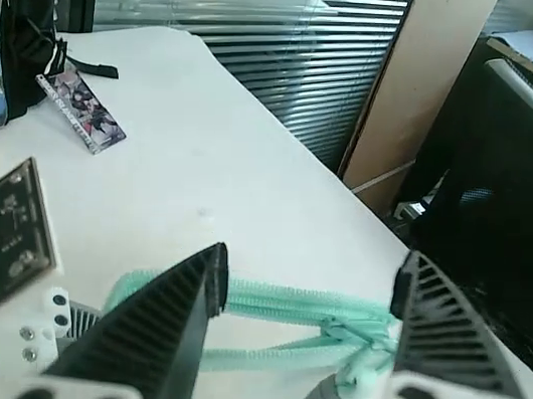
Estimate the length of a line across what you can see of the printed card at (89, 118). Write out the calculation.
Real size ~ 9.7 cm
Endpoints: (56, 74), (110, 146)
Apparent size = sqrt((110 - 56)**2 + (146 - 74)**2) = 90 px
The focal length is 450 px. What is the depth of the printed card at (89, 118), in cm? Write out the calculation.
Depth = focal length * real size / apparent size = 450 * 9.7 / 90 = 48.5 cm
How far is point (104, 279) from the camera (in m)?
0.387
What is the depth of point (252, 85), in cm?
97.9
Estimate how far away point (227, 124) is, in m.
0.611
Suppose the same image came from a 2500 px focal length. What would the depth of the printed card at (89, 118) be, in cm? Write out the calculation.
Depth = focal length * real size / apparent size = 2500 * 9.7 / 90 = 269.4 cm
